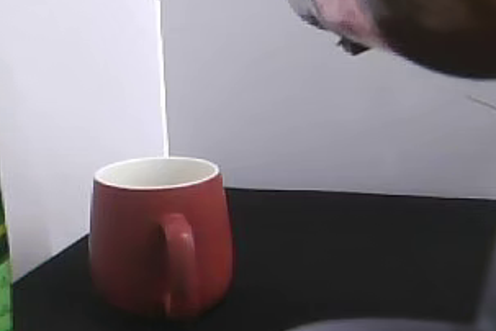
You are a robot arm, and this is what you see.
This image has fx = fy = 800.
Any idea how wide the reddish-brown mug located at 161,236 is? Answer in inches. 3.4 in
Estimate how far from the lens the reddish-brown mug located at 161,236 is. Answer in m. 0.462 m
